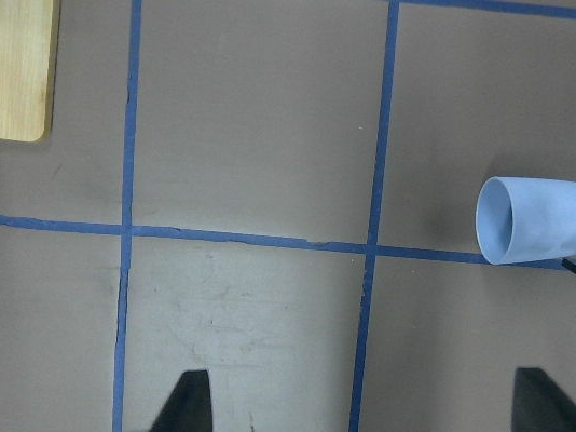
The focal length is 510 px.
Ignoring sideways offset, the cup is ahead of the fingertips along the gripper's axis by 26.9 centimetres.
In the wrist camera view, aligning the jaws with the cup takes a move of 15.1 centimetres right and 1.6 centimetres up.
